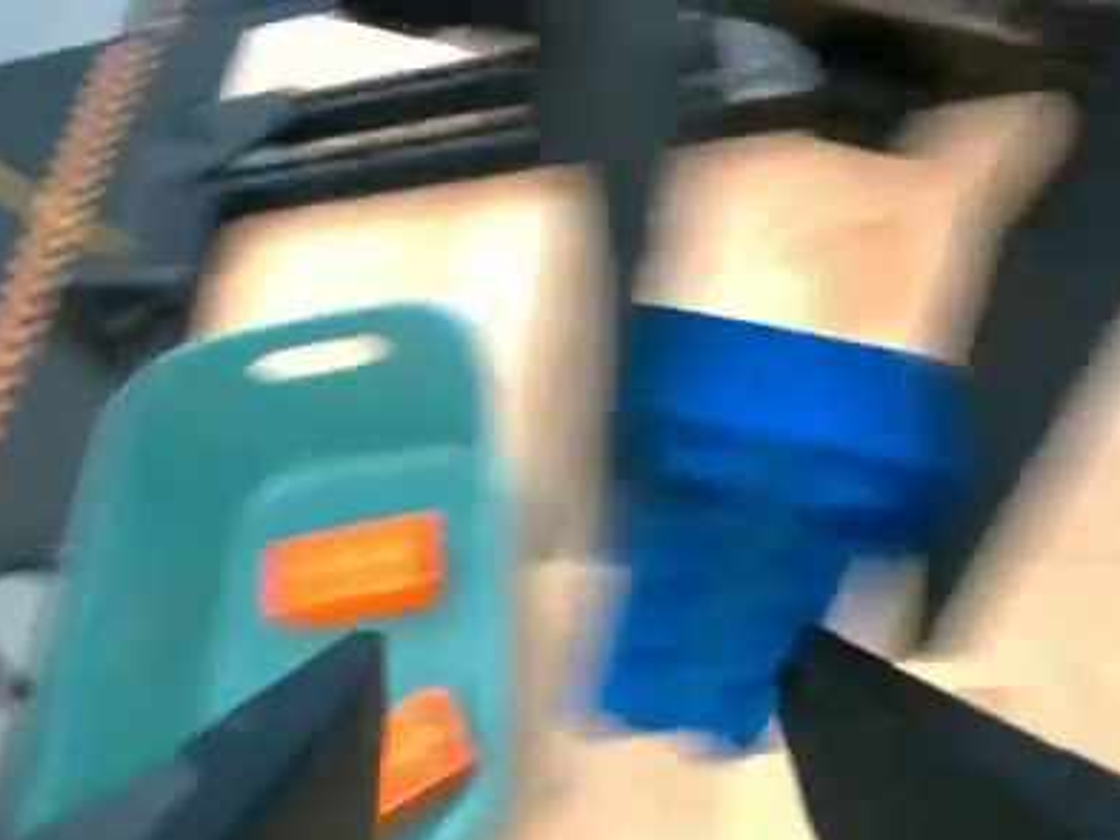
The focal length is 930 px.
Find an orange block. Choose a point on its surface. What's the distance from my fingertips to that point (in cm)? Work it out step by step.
Where the fingertips would meet: at (587, 685), depth ≈ 11.0 cm
Orange block: at (427, 752), depth ≈ 30.4 cm
Ahead = object depth - fingertip depth = 30.4 - 11.0 = 19.4 cm
Right of the fingertips ≈ -3.5 cm
Down from the fingertips ≈ 5.6 cm
Distance = sqrt(ahead^2 + right^2 + down^2) = sqrt(19.4^2 + (-3.5)^2 + 5.6^2) = 20.5 cm
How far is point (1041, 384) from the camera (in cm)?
9.2
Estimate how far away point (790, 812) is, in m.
0.29
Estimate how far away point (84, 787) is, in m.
0.29
